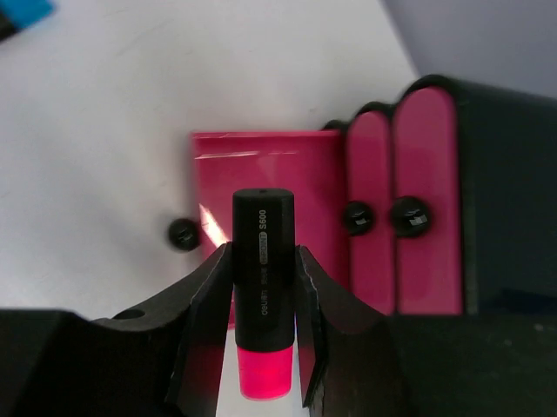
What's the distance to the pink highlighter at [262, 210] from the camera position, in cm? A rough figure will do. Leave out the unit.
13
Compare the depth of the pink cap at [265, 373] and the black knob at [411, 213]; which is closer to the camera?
pink cap
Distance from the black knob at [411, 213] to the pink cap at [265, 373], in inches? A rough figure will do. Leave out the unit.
6
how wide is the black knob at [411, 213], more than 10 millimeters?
Yes
